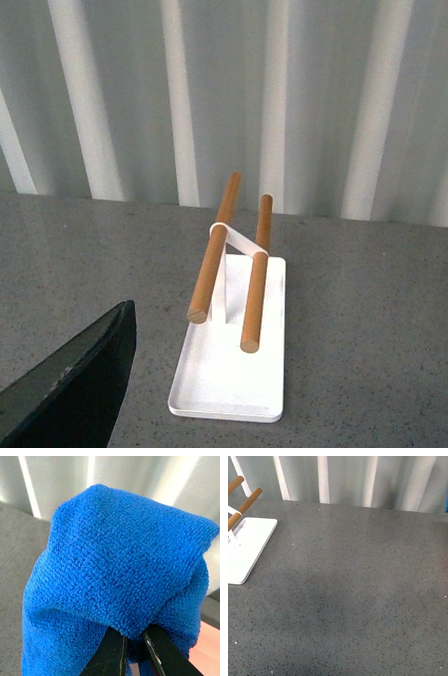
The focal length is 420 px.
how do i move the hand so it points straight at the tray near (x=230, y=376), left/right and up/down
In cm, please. 4.5 cm to the left; 27.1 cm down.
